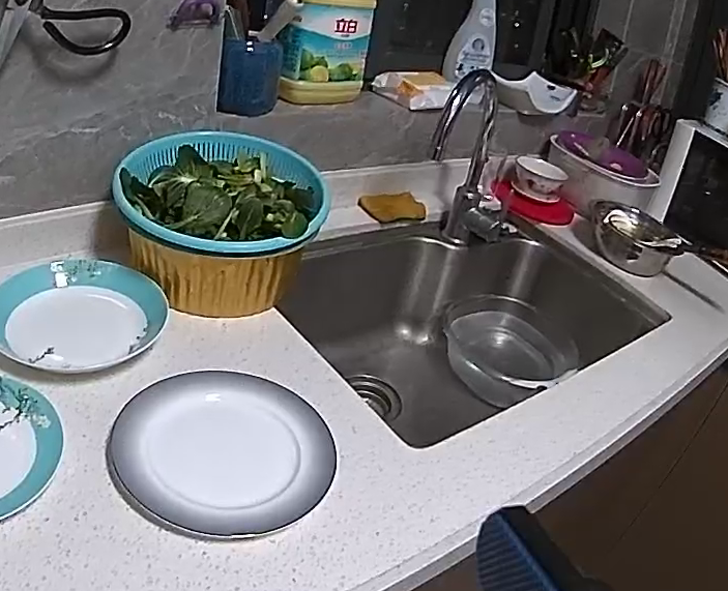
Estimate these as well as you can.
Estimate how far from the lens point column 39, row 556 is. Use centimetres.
41.0 centimetres.
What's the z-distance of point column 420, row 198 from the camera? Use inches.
45.0 inches.
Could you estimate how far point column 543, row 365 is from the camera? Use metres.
1.141 metres.
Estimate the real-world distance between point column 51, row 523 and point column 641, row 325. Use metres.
0.972 metres.
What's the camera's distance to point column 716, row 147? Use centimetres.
118.8 centimetres.
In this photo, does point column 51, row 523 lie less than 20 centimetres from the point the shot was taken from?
Nope.
